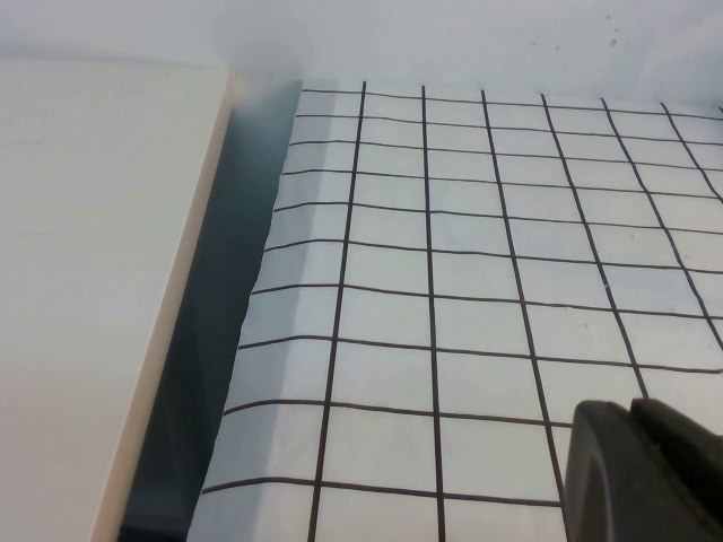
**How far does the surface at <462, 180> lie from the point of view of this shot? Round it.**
~51 centimeters

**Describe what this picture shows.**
A white surface with a grid of black lines lies beside a plain pale panel, with a pale wall behind and part of a dark gripper in the lower right corner.

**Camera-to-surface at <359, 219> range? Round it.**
~46 centimeters

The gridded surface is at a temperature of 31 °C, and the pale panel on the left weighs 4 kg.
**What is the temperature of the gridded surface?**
31 °C

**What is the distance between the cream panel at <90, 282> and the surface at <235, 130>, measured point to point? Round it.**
~29 centimeters

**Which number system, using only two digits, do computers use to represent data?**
Binary

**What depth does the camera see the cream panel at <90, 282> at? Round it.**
~38 centimeters

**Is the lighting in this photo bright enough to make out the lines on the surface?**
Yes, the light is bright enough for the dark lines to stand out clearly.

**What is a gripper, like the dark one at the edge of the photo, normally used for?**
It is used for grasping, holding and moving objects.

